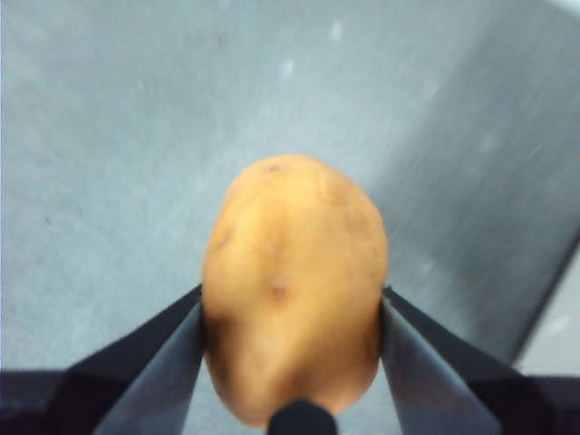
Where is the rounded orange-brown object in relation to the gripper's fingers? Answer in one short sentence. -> It is between the gripper's fingers.
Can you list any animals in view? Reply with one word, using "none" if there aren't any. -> None
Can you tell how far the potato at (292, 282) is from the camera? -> The depth is 9.9 centimetres.
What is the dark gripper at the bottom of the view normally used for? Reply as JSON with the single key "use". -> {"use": "grasping and holding objects"}
